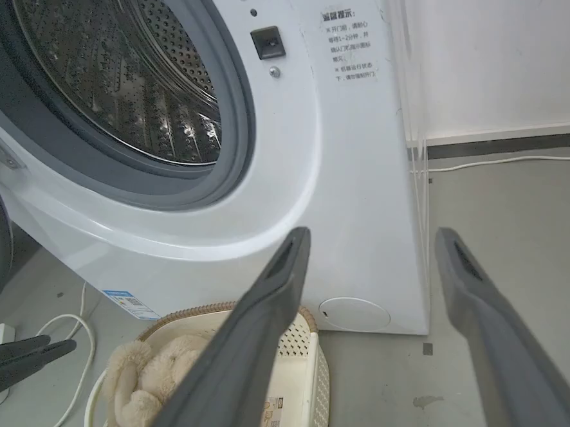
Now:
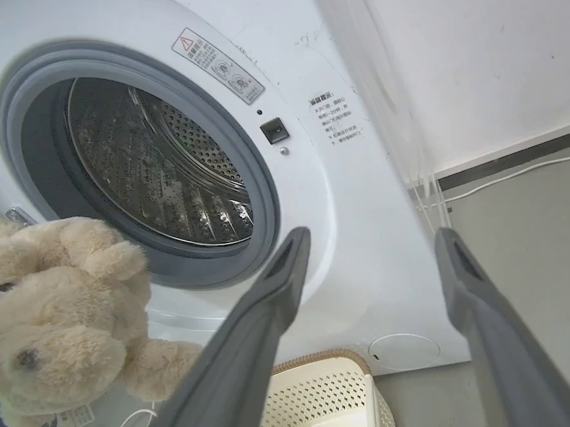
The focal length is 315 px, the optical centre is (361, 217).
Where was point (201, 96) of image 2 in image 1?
out of view
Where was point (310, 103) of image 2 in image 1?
[322, 17]
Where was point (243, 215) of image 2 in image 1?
[211, 134]
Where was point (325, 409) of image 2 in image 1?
hidden
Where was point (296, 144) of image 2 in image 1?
[291, 67]
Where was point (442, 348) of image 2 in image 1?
[394, 318]
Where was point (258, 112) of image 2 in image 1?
[253, 12]
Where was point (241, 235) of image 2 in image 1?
[204, 156]
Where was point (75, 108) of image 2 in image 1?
out of view
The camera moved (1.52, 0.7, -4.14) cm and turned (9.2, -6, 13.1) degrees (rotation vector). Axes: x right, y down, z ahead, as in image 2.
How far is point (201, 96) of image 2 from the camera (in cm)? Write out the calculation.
Match in image 1: out of view, so can't triangulate
Estimated depth: about 30.3 cm
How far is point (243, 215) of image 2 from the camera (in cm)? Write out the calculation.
Match in image 1: (211, 134)
Lens distortion: small
Without the rotation = (211, 134) rotated by (-9.2, 6, -13.1) degrees = (244, 218)
Parallax in y = 218 - 215 = 3 px, too small to triangulate
Estimated depth: about 51.9 cm
